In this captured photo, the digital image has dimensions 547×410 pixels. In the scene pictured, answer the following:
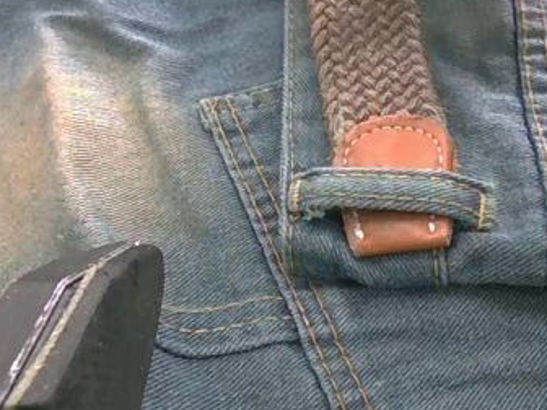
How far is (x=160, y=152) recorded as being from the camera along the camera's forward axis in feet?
0.69

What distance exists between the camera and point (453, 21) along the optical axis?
214 millimetres

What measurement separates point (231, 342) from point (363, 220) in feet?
0.16

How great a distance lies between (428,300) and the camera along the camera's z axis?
0.16 metres

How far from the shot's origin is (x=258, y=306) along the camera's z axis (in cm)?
17.5

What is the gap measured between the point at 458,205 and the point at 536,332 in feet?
0.12

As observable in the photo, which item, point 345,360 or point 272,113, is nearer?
point 345,360

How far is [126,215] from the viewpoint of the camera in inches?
7.72

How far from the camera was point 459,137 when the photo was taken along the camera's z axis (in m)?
0.19

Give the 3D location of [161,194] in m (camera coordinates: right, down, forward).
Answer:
(-0.034, -0.003, 0.201)

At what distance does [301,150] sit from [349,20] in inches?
1.72

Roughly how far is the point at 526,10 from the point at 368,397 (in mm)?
143

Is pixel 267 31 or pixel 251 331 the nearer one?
pixel 251 331

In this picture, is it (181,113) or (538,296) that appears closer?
(538,296)

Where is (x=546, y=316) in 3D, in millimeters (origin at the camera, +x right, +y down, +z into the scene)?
(69, 28, 156)

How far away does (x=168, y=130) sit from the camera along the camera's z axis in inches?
8.41

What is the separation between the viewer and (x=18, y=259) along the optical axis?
0.19m

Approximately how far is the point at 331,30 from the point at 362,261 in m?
0.07

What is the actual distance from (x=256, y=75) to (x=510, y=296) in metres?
0.11

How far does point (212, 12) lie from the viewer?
23.8cm

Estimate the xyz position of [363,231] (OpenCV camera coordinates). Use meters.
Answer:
(0.024, 0.007, 0.167)
